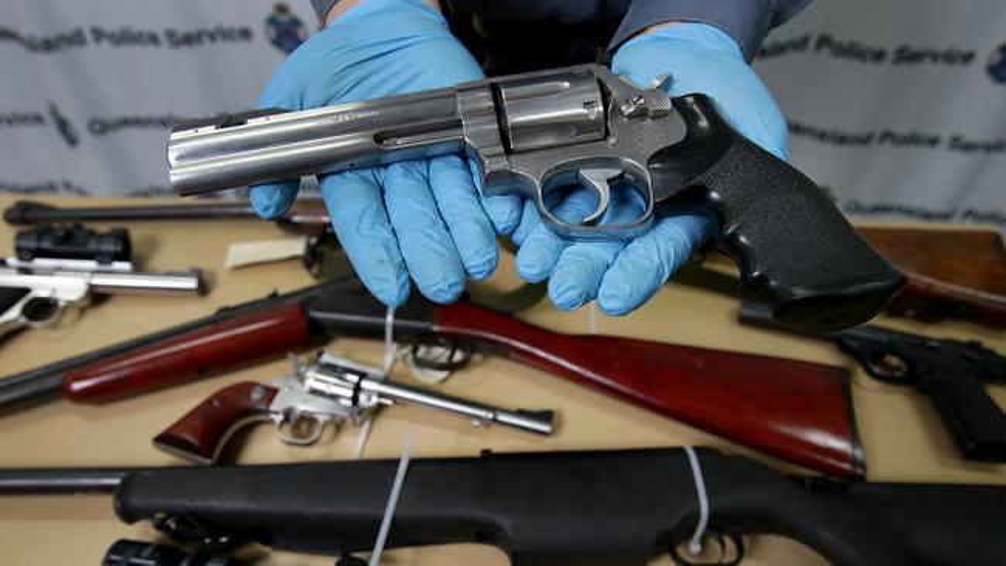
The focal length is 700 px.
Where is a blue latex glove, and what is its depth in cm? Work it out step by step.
Location: (675, 228)
Edges: (570, 308), (734, 42)
Size in pixels = √((734 - 570)² + (308 - 42)²) = 312 px
Real size ≈ 15.2 cm
Distance = focal length × real size / size in pixels = 700 × 15.2 / 312 = 34.1 cm
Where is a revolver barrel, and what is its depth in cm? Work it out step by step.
Location: (313, 141)
Edges: (167, 160), (458, 119)
Size in pixels = √((458 - 167)² + (160 - 119)²) = 294 px
Real size ≈ 13.3 cm
Distance = focal length × real size / size in pixels = 700 × 13.3 / 294 = 31.7 cm
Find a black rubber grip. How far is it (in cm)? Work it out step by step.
Location: (773, 225)
Edges: (674, 104), (872, 317)
Size in pixels = √((872 - 674)² + (317 - 104)²) = 291 px
Real size ≈ 12.5 cm
Distance = focal length × real size / size in pixels = 700 × 12.5 / 291 = 30.1 cm
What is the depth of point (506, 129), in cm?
33.2
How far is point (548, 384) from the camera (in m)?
0.43
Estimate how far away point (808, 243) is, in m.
0.30
